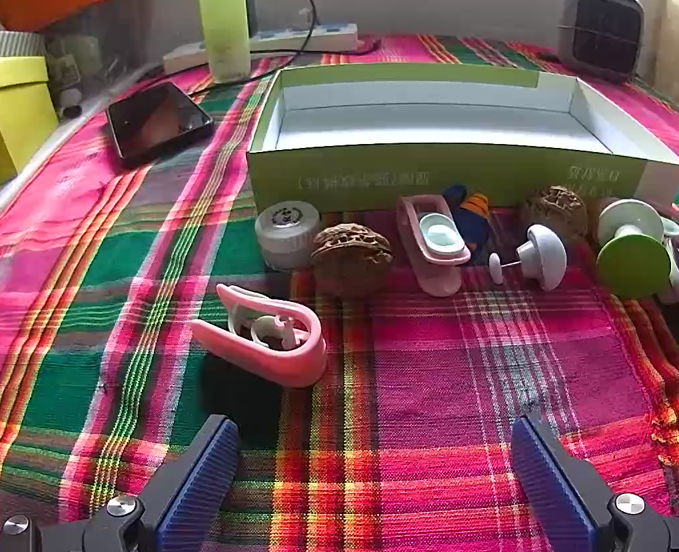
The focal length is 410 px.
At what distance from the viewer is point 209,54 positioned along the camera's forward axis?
1.223 ft

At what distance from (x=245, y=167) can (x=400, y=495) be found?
0.200 m

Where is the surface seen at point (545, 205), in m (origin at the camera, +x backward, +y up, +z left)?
(-0.159, 0.032, -0.087)

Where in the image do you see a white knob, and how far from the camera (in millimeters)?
[542,259], 140 millimeters

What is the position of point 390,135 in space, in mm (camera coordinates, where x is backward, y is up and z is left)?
(-255, 92, -32)

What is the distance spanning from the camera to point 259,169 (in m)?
0.177

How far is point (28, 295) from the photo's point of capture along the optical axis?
0.177 meters

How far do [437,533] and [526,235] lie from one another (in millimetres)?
127

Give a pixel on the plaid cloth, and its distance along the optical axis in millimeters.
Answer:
(409, 526), 95 millimeters

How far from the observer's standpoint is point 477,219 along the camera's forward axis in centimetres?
16.3

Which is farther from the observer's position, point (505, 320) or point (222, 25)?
point (222, 25)

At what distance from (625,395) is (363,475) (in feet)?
0.313

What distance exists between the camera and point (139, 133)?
28.3 cm

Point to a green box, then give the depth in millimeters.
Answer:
(442, 173), 181 millimeters

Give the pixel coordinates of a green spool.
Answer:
(632, 253)

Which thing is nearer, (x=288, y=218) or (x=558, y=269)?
(x=558, y=269)

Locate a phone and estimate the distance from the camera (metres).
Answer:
(159,126), 0.287 metres

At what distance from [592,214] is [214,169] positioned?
215mm

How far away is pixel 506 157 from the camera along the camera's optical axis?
0.174 metres

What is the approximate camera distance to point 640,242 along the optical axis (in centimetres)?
13.0

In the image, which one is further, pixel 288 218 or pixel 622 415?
pixel 288 218

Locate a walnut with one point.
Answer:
(352, 259)

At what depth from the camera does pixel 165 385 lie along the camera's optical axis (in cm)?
13.4
